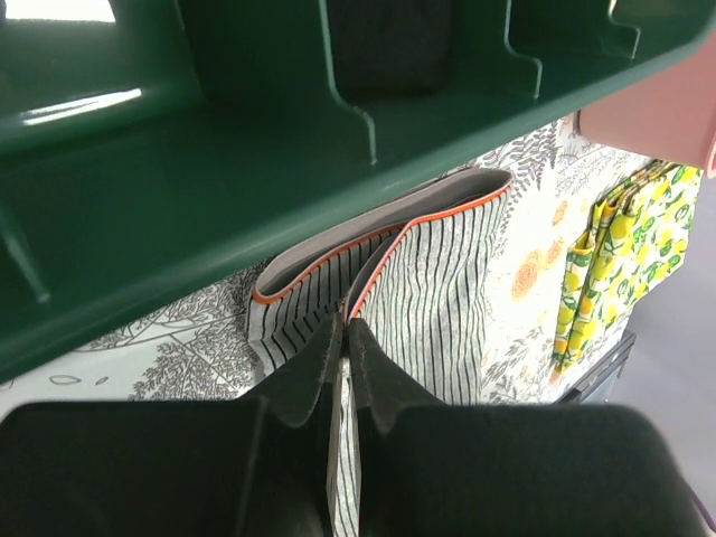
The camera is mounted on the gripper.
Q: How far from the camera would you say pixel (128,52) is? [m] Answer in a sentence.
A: The distance from the camera to pixel (128,52) comes out to 0.118 m.
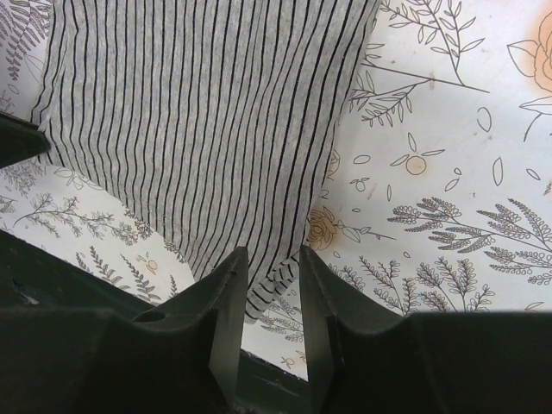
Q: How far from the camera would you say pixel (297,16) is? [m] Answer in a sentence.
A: The distance from the camera to pixel (297,16) comes out to 0.151 m.
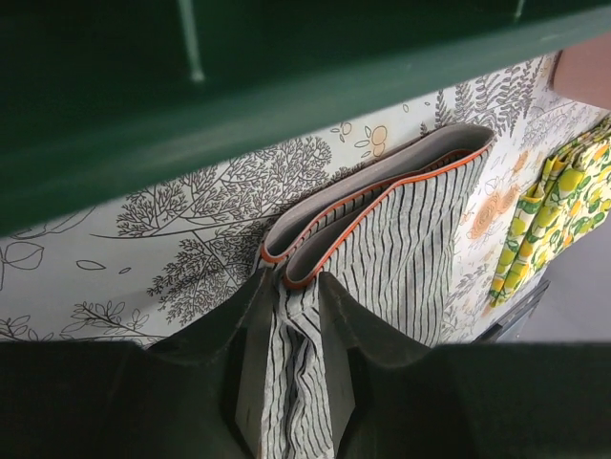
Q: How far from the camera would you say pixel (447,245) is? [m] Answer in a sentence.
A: The distance from the camera to pixel (447,245) comes out to 0.243 m.
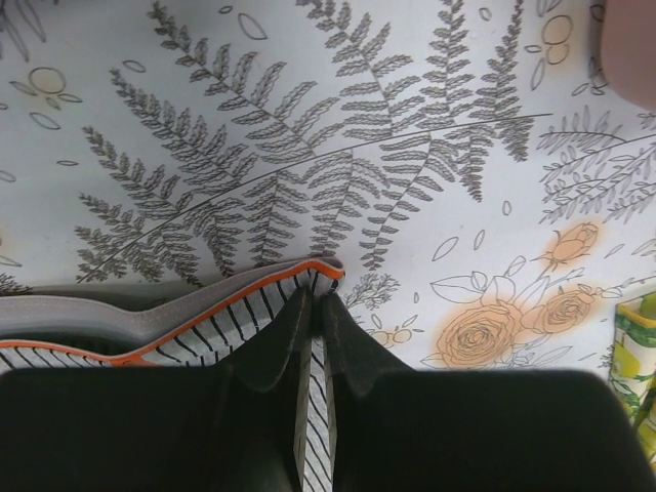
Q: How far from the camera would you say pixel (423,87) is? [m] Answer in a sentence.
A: The distance from the camera to pixel (423,87) comes out to 0.117 m.
